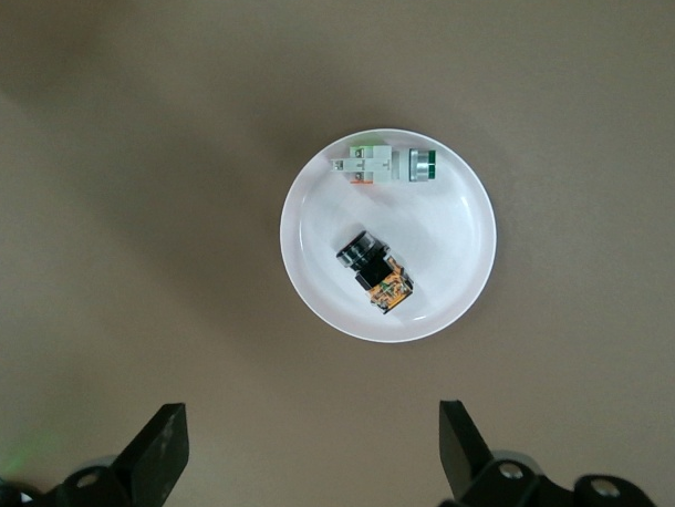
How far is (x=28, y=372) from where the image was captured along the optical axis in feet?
1.687

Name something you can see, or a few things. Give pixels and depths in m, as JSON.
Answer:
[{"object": "green-capped switch", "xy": [383, 163], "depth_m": 0.334}, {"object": "orange switch", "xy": [376, 273], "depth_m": 0.363}]

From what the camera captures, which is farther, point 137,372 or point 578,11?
point 137,372

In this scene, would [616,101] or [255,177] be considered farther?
[255,177]

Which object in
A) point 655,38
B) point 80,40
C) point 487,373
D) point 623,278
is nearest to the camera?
point 655,38

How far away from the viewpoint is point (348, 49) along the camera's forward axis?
0.357 meters

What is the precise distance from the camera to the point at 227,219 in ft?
1.358

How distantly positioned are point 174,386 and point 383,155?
337mm

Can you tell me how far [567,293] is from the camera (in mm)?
357

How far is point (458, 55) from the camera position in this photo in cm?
33.9

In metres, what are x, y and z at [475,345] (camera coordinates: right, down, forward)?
(0.124, 0.083, 0.384)

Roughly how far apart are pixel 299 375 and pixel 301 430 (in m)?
0.061

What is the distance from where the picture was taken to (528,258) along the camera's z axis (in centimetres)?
35.8

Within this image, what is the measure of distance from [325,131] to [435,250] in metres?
0.141

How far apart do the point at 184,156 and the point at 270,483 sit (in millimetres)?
356

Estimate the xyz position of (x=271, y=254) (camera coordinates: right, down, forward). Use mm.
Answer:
(-63, 1, 410)

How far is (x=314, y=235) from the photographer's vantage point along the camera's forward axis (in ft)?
1.279

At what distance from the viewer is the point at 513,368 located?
0.379 meters
